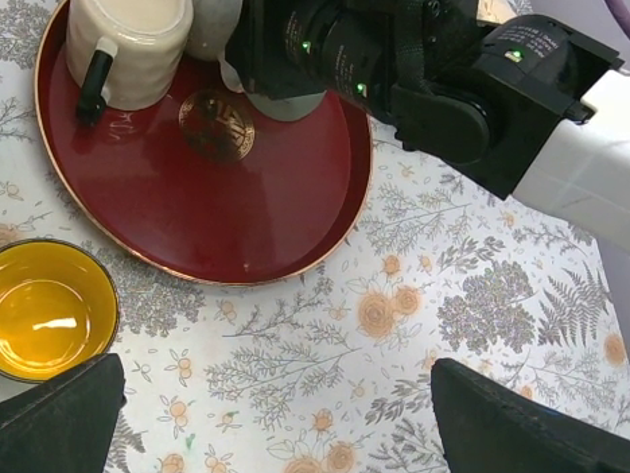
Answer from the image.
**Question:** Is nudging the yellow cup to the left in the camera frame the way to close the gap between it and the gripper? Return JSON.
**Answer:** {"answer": "no"}

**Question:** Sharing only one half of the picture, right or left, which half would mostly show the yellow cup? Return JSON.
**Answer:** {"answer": "left"}

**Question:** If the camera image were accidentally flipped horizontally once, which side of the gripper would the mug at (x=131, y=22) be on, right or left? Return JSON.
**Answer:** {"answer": "right"}

